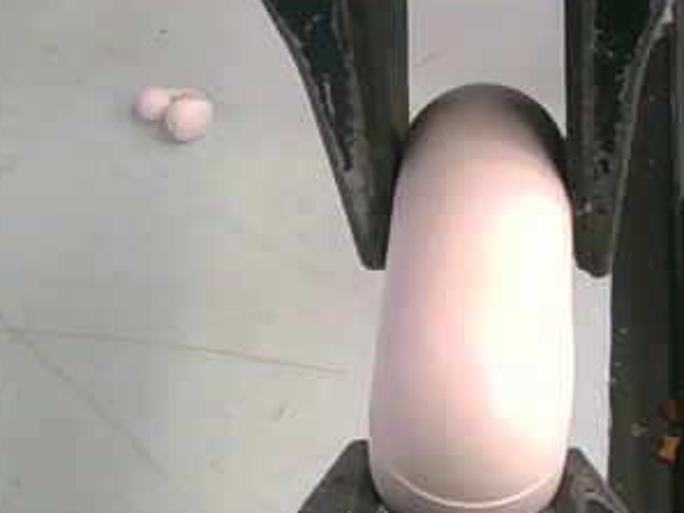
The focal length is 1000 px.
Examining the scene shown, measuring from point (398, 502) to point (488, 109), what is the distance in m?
0.05

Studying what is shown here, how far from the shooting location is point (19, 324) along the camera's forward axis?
1.187ft

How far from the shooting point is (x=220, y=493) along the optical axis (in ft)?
1.08

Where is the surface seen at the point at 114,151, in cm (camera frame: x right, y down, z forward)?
(-8.5, -3.9, 40.0)

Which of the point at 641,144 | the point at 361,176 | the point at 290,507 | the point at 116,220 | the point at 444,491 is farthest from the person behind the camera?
the point at 641,144

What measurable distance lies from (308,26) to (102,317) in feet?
0.87

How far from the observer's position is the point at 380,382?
117mm

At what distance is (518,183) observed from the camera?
0.12 metres

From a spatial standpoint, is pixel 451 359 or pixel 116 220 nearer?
pixel 451 359

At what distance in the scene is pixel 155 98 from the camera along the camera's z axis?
405mm

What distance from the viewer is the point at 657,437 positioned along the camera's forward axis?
1.136ft

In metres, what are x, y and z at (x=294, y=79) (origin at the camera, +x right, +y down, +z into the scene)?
(-0.017, -0.071, 0.419)

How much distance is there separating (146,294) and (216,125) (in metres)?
0.08

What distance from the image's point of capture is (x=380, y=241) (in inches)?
5.55

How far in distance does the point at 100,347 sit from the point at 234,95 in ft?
0.39

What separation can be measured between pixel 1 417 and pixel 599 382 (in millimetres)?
204

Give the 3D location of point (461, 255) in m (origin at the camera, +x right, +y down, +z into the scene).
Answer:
(0.014, 0.000, 0.117)

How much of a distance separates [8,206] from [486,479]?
0.31 meters

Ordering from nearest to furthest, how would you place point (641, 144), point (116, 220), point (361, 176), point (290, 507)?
point (361, 176)
point (290, 507)
point (116, 220)
point (641, 144)

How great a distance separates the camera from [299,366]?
0.35 metres

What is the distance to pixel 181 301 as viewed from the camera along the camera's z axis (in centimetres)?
36.6

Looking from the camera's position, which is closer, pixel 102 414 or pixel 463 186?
pixel 463 186
